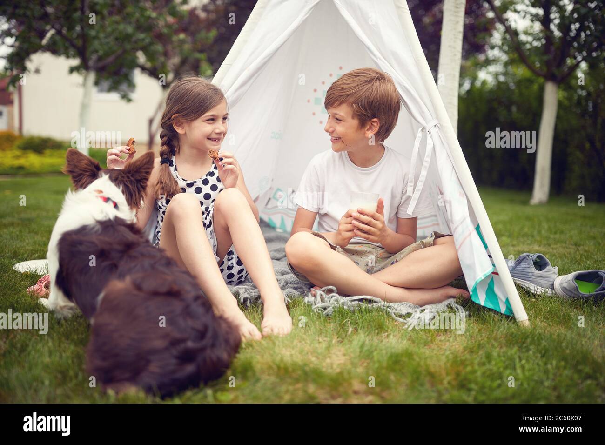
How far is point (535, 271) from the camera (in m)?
2.871
